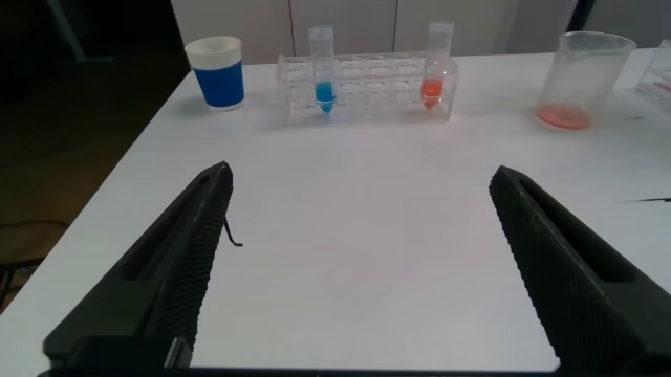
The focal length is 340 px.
sensor-to-point at 94,318 distance: 6 cm
the point at 365,90 distance from lens: 45 cm
the point at 89,88 distance from lens: 240 cm
